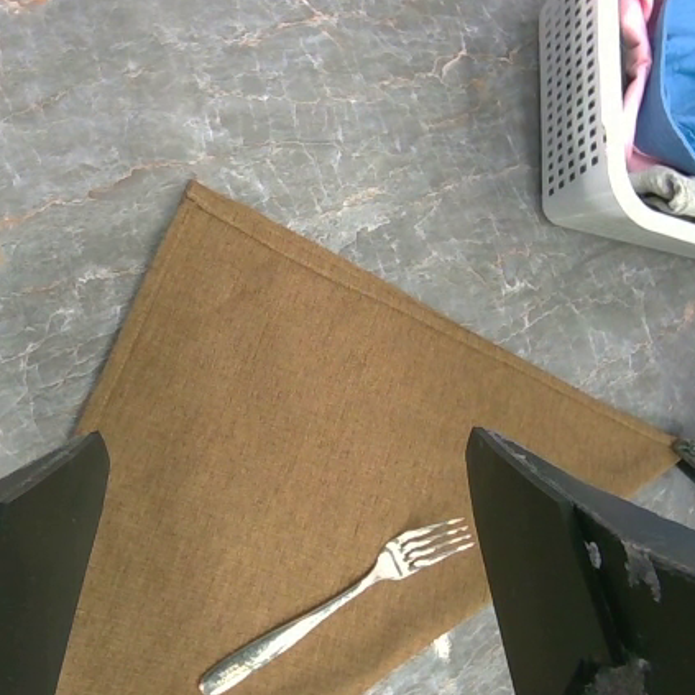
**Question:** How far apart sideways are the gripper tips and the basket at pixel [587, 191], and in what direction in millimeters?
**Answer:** 206 mm to the right to line up with the basket.

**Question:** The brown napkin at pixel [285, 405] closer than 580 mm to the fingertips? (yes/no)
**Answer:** Yes

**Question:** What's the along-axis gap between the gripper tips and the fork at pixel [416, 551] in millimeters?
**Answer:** Approximately 100 mm.

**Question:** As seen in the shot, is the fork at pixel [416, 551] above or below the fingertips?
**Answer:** The fork at pixel [416, 551] appears below the fingertips in the shot.

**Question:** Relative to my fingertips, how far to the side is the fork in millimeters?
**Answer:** That's 86 mm to the right.

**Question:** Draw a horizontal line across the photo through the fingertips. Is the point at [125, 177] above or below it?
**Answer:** In the photo, the point at [125, 177] is above the fingertips.

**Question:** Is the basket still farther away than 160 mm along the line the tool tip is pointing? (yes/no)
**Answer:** Yes

